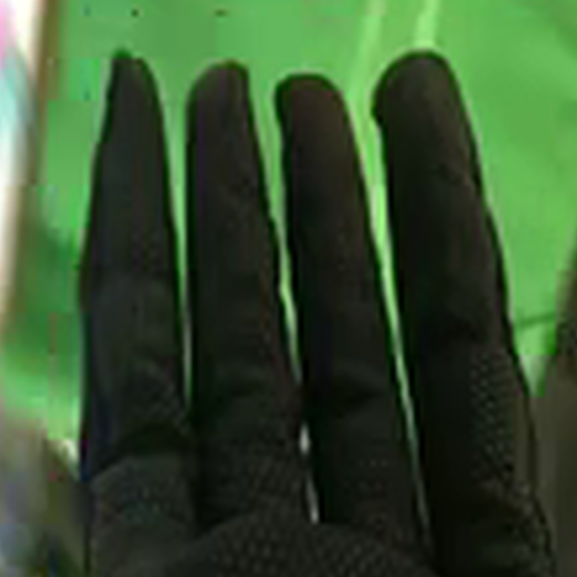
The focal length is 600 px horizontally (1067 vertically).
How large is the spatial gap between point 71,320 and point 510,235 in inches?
43.88

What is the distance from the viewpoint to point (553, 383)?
2.803 m

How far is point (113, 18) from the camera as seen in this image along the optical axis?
138.4cm

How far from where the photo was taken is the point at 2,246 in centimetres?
43.5

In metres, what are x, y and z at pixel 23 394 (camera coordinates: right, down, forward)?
(-0.663, 0.149, 1.523)

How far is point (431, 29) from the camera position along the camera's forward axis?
4.628ft

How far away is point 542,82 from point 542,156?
0.104 m

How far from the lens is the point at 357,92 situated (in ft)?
4.677

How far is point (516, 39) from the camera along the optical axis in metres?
1.420

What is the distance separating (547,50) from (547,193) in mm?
201

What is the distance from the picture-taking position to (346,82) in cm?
142.2

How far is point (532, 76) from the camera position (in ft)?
4.712

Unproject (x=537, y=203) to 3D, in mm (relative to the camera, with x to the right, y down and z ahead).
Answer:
(630, -121, 1488)

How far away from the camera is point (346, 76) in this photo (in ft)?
4.661

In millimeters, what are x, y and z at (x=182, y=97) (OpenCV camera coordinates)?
(-249, -254, 1420)
